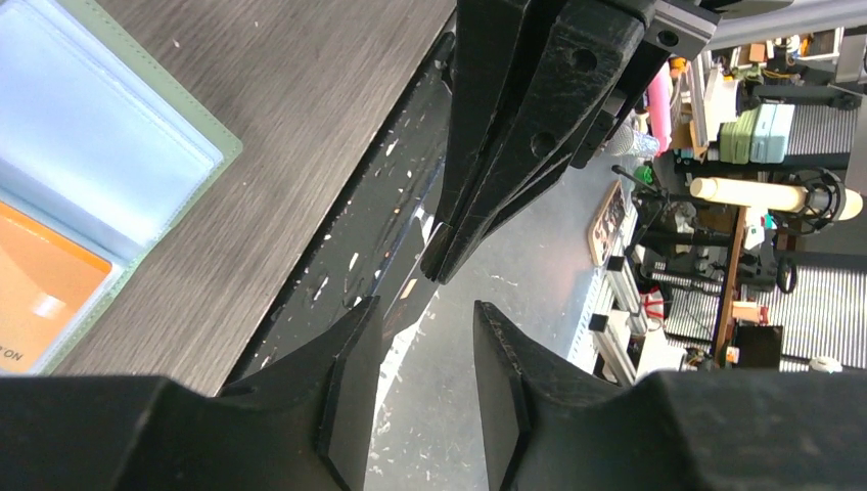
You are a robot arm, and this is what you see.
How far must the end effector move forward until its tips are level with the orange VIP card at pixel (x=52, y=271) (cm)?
~2.9 centimeters.

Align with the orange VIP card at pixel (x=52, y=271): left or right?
Left.

